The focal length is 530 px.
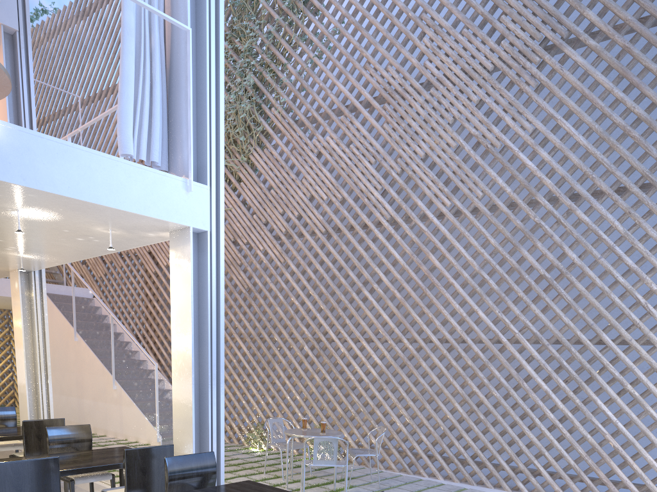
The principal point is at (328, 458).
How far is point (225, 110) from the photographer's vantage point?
408 cm

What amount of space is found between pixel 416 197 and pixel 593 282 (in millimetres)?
1228

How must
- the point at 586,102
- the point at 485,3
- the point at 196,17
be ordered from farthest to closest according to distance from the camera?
the point at 586,102 > the point at 485,3 > the point at 196,17

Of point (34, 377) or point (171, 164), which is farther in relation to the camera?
point (34, 377)

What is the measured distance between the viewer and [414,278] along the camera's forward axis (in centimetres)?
341

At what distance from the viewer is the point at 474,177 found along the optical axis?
3.11 m

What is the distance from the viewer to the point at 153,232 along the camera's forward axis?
2.13m

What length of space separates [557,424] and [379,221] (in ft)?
5.94

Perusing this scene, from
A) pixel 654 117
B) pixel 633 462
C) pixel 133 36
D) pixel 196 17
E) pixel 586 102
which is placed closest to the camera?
pixel 133 36

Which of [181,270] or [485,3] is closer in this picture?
[181,270]

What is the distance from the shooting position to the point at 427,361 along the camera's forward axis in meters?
4.80

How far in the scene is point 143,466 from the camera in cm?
189

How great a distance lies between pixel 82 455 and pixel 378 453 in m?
1.64

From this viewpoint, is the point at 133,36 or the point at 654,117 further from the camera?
the point at 654,117

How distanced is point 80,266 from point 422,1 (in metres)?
4.09

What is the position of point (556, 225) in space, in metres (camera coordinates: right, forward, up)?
(1.27, 2.94, 1.30)

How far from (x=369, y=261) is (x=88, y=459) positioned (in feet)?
7.69

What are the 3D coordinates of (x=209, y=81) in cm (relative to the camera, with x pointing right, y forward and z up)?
(-45, 199, 142)

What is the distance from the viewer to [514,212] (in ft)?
10.0

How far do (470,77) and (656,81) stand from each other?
1004 mm

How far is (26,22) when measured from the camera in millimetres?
3078

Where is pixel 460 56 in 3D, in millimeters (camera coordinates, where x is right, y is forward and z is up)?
(783, 3134, 2386)

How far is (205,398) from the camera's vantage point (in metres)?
2.20
